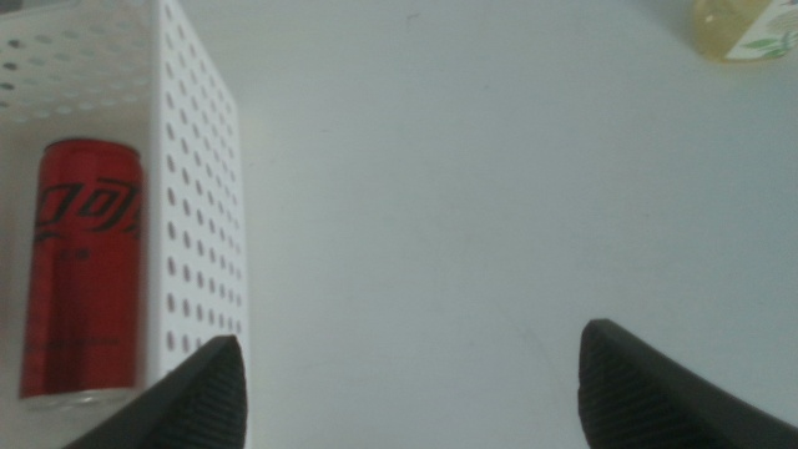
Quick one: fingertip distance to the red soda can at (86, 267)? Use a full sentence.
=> The separation between the fingertips and the red soda can at (86, 267) measures 24.4cm.
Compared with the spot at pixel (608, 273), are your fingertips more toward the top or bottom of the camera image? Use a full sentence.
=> The fingertips are closer to the bottom edge than the spot at pixel (608, 273).
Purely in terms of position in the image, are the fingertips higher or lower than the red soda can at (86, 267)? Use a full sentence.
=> The fingertips are lower in the image.
